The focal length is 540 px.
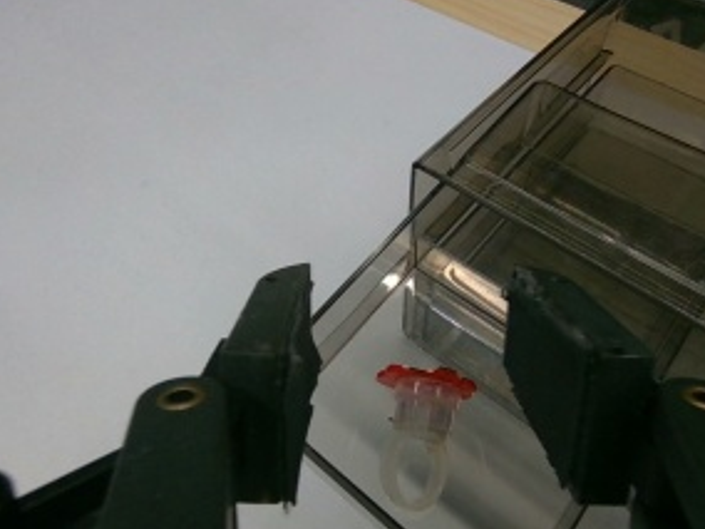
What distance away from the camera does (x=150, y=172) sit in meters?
0.297

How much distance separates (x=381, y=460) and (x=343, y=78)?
9.10 inches

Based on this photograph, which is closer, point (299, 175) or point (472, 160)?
point (472, 160)

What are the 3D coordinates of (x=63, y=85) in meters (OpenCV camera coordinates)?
(-0.183, -0.113, 0.345)

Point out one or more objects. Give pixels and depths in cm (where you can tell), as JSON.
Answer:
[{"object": "white desk", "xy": [88, 165], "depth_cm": 30.3}, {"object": "smoky transparent plastic organiser box", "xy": [634, 212]}]

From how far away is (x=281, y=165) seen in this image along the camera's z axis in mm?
295

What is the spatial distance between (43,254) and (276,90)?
15.9cm

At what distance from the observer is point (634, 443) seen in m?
0.072

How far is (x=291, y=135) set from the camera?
307mm

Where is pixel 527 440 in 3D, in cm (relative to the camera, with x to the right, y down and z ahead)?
(6.7, 6.7, 20.2)

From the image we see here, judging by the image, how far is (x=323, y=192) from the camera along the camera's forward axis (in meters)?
0.281

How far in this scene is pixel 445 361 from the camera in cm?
22.1

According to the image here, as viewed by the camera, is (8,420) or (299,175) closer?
(8,420)

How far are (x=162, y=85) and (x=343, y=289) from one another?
26.3 centimetres

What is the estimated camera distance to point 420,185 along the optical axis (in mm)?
147

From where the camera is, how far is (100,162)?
0.996ft

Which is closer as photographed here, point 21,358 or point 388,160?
point 21,358

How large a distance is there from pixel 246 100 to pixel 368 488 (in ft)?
0.766
